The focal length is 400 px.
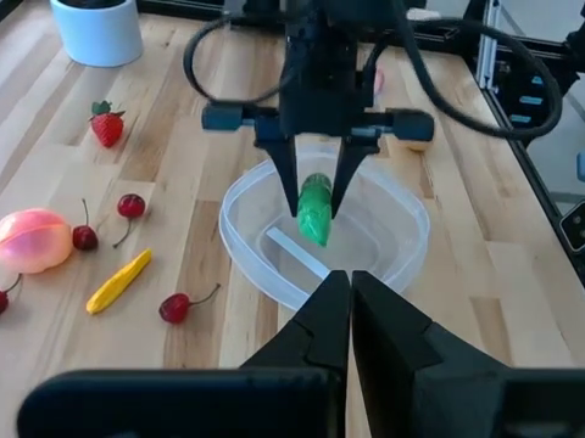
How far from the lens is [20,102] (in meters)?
0.484

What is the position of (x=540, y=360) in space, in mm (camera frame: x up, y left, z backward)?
(-126, -220, -332)

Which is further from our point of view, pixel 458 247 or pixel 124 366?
pixel 458 247

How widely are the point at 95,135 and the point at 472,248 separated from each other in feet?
1.429

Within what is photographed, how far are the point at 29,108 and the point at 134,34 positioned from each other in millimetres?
169

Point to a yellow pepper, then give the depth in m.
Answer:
[118,280], 0.337 m

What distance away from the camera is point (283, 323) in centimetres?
33.6

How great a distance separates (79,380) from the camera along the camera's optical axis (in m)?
0.034

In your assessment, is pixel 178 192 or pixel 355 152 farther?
pixel 178 192

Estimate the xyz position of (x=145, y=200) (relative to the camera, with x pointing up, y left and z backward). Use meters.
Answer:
(0.019, 0.147, -0.409)

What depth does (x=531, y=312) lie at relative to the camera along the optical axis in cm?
36.3

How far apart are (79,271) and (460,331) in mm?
339

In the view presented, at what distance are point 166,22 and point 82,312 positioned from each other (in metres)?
0.507

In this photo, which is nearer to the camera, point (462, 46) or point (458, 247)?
point (458, 247)

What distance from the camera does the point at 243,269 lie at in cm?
36.3

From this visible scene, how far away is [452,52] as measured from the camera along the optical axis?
692mm

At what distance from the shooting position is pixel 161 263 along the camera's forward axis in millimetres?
363

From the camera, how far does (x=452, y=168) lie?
0.489 m
